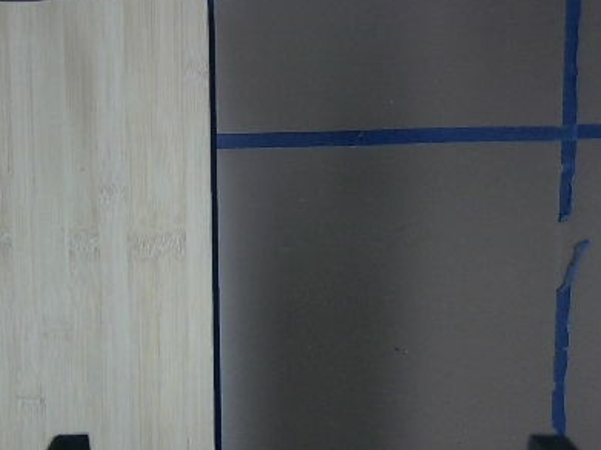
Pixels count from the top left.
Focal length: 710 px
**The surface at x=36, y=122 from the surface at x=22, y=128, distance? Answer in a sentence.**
A string stretched from the surface at x=36, y=122 to the surface at x=22, y=128 would measure 1 cm.

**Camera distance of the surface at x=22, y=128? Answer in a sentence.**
Seen from the camera, the surface at x=22, y=128 lies at a depth of 45 cm.

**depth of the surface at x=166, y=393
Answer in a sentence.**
The estimated depth of the surface at x=166, y=393 from the camera is 48 cm.

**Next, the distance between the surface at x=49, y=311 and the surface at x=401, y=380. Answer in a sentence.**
Measured point to point, the surface at x=49, y=311 and the surface at x=401, y=380 are 25 cm apart.

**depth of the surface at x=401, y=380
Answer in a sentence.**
In this image, the depth of the surface at x=401, y=380 is roughly 50 cm.

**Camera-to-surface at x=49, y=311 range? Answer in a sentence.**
Seen from the camera, the surface at x=49, y=311 lies at a depth of 47 cm.

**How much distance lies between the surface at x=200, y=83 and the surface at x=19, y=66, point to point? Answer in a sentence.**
The segment joining the surface at x=200, y=83 and the surface at x=19, y=66 has a length of 12 cm.

